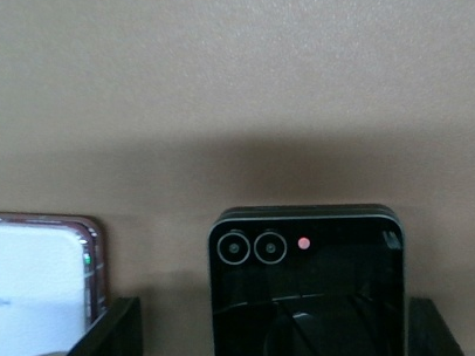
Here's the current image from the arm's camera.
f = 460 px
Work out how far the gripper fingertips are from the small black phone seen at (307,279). My estimate: 2.3 centimetres.
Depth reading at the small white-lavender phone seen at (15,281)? It's about 16.6 centimetres away.
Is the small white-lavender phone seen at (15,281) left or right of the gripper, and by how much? It comes to 9.6 centimetres to the left.
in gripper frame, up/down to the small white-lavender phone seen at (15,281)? The small white-lavender phone seen at (15,281) is 0.9 centimetres up.
